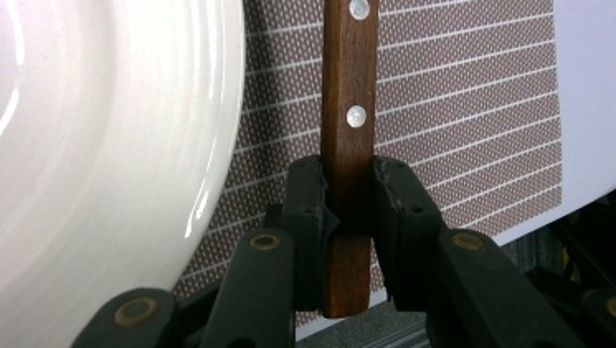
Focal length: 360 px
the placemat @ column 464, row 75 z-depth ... 6 inches
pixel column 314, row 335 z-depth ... 6 inches
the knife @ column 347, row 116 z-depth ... 3 inches
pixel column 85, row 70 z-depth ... 4 inches
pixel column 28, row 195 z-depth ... 4 inches
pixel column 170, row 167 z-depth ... 4 inches
